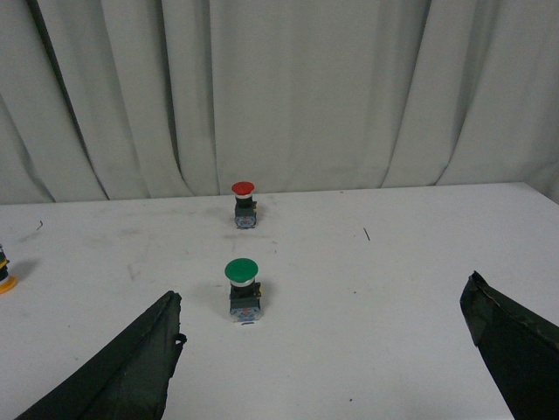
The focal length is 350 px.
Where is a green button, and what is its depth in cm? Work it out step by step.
Location: (241, 270)
Opposite edges: (224, 270), (258, 270)
Size in the image = 258 − 224 = 34 px
True size ≈ 3.8 cm
Distance from the camera = focal length × true size ÷ size in the image = 350 × 3.8 ÷ 34 = 39.1 cm
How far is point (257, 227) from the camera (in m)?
0.614
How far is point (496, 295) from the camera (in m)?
0.089
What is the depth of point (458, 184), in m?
0.734
